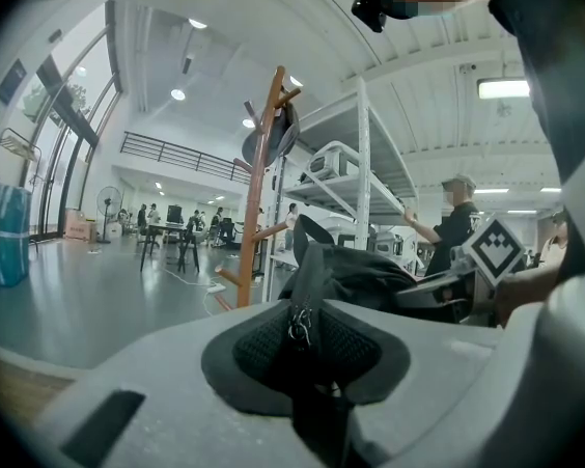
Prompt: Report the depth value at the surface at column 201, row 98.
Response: roughly 3.44 metres

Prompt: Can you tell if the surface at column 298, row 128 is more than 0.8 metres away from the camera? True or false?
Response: false

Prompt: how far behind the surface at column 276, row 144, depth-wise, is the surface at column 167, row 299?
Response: roughly 1.11 metres

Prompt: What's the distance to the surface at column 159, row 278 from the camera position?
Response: roughly 1.93 metres

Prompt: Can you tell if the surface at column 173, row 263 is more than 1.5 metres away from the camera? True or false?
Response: true

